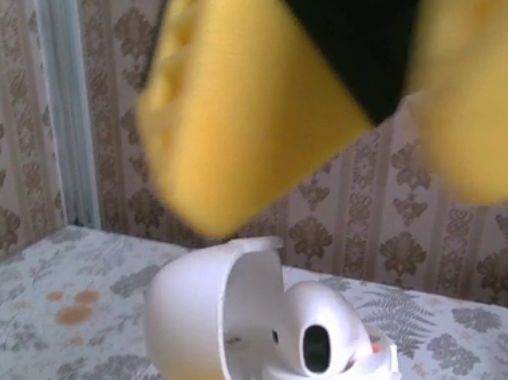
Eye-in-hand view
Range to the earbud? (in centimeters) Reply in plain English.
Around 6.6 centimeters.
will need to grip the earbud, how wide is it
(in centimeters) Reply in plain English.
1.1 centimeters
